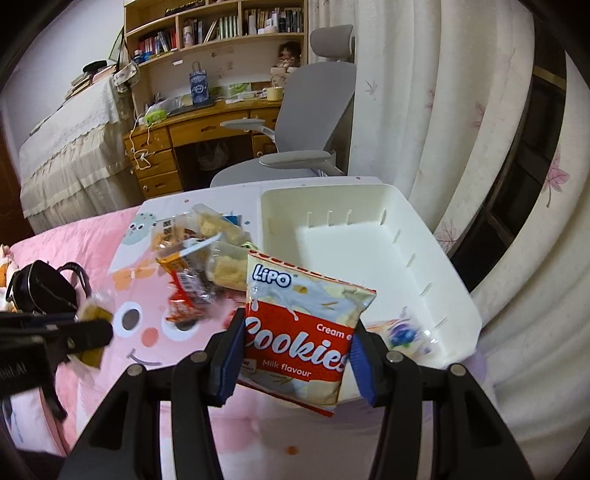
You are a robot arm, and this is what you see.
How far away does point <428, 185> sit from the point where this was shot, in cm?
37.0 centimetres.
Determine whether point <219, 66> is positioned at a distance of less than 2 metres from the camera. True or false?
True.
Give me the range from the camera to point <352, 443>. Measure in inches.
7.4 inches.
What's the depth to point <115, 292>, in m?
0.328 metres.
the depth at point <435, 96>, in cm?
26.4 centimetres.
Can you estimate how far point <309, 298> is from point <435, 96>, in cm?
41.0 centimetres.
